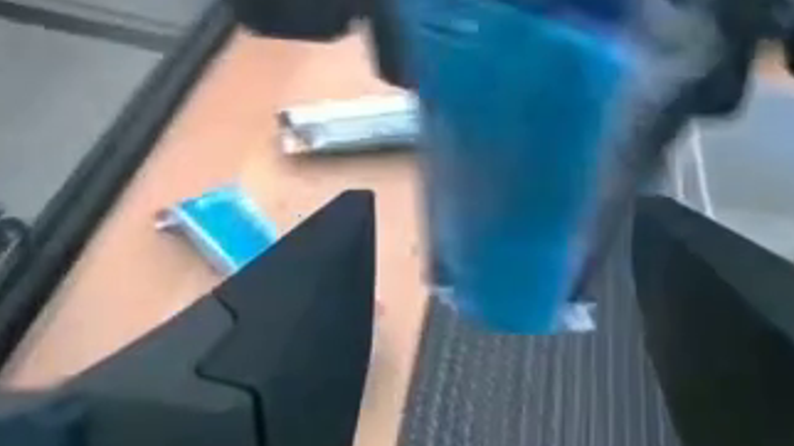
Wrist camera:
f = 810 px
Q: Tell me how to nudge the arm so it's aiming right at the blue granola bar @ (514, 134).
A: 0.001 metres to the left / 0.015 metres up
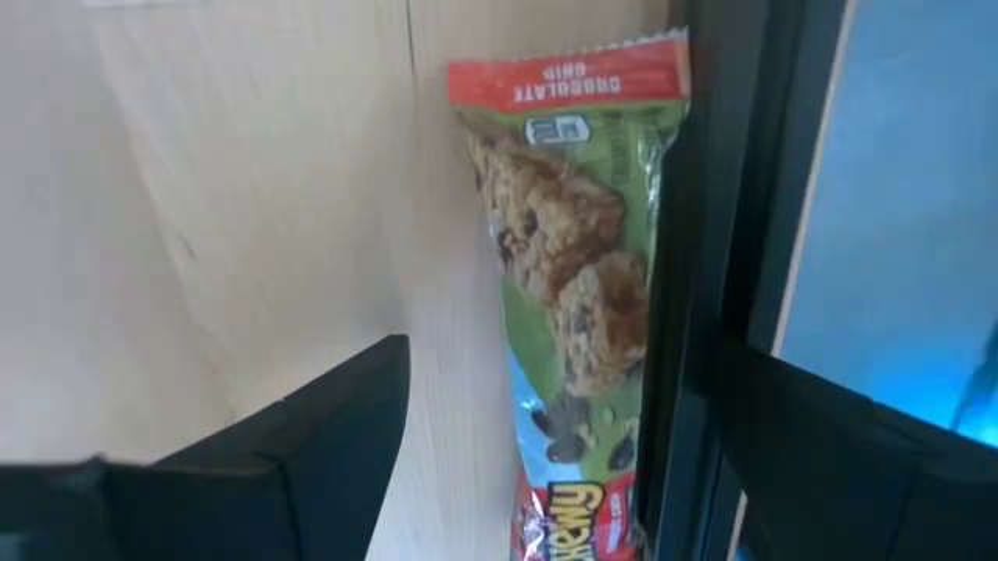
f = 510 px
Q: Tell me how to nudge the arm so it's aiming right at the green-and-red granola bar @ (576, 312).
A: 0.003 metres to the right / 0.017 metres up
